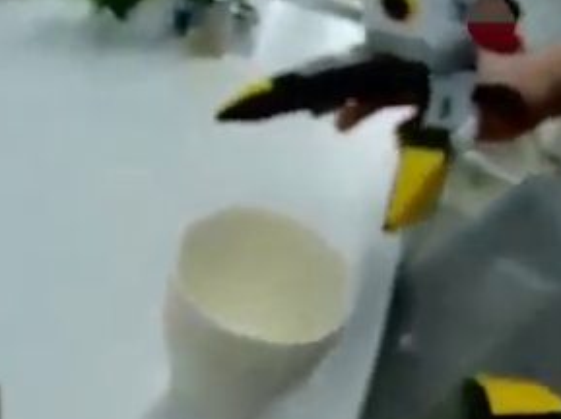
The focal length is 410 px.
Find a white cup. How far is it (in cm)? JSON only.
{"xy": [259, 295], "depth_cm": 16.1}
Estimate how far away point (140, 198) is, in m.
0.37
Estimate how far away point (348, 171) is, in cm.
48.9
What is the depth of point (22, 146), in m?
0.40
